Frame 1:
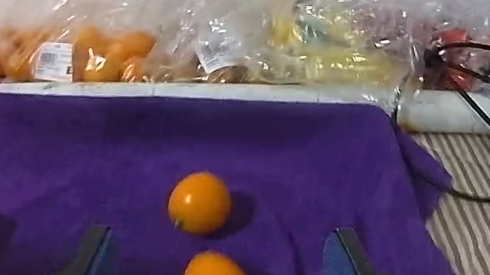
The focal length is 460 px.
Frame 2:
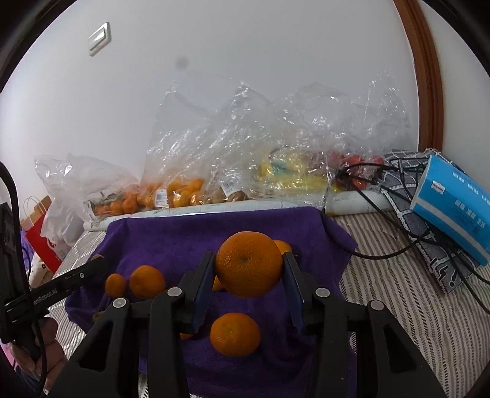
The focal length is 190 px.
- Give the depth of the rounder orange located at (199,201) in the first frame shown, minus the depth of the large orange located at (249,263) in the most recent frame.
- 5.5 inches
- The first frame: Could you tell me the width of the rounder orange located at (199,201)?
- 1.4 inches
